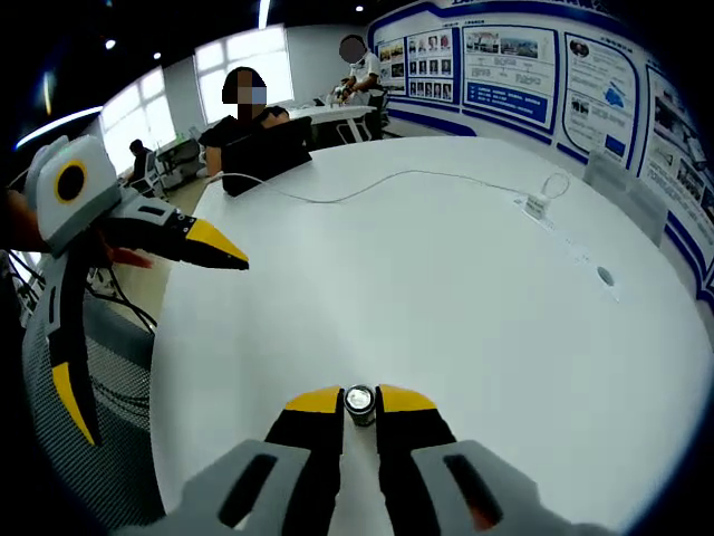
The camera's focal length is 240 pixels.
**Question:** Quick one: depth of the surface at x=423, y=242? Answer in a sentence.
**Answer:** The z-distance from the camera to the surface at x=423, y=242 is 0.273m.

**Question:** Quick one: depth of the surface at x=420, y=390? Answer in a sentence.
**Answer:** The z-distance from the camera to the surface at x=420, y=390 is 0.155m.

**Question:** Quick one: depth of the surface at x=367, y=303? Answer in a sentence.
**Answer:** The z-distance from the camera to the surface at x=367, y=303 is 0.216m.

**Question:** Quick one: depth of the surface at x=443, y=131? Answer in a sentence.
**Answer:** The z-distance from the camera to the surface at x=443, y=131 is 2.507m.

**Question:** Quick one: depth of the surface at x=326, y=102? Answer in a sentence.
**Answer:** The z-distance from the camera to the surface at x=326, y=102 is 2.466m.

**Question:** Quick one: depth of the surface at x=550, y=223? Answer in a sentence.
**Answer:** The z-distance from the camera to the surface at x=550, y=223 is 0.302m.

